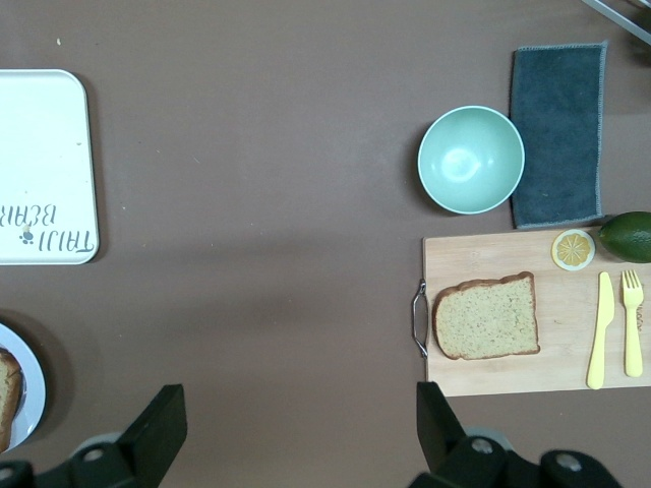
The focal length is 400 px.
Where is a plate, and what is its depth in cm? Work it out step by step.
Pixel: (48, 216)
Edge pixels: (49, 70), (49, 263)
Span in pixels = 263 - 70 = 193 px
Actual span ~ 26.7 cm
Distance = focal length * actual span / span in pixels = 400 * 26.7 / 193 = 55.3 cm
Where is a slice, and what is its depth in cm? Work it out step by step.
Pixel: (484, 317)
Edge pixels: (434, 322), (534, 312)
Span in pixels = sqrt((534 - 434)**2 + (322 - 312)**2) = 100 px
Actual span ~ 14.0 cm
Distance = focal length * actual span / span in pixels = 400 * 14.0 / 100 = 56.0 cm
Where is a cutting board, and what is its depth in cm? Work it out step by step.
Pixel: (455, 259)
Edge pixels: (534, 231), (542, 390)
Span in pixels = sqrt((542 - 534)**2 + (390 - 231)**2) = 159 px
Actual span ~ 23.6 cm
Distance = focal length * actual span / span in pixels = 400 * 23.6 / 159 = 59.4 cm
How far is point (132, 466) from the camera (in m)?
0.110
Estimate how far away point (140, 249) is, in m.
0.562
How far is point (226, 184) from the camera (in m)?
0.548
